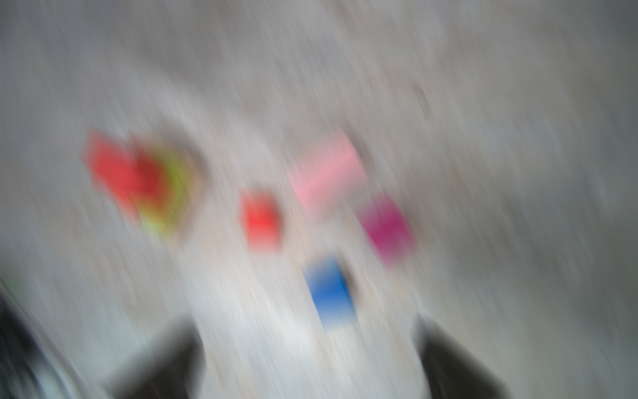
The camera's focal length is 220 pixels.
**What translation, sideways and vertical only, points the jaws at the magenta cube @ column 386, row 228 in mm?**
63 millimetres right, 1 millimetre up

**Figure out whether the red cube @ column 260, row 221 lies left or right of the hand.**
left

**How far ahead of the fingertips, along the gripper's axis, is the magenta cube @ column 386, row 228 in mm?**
approx. 88 millimetres

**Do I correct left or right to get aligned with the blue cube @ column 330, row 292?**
right

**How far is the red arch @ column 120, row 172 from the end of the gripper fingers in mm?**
approx. 198 millimetres

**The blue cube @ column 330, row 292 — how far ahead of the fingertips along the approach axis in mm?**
approx. 74 millimetres

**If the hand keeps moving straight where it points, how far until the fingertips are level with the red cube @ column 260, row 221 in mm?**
approx. 115 millimetres

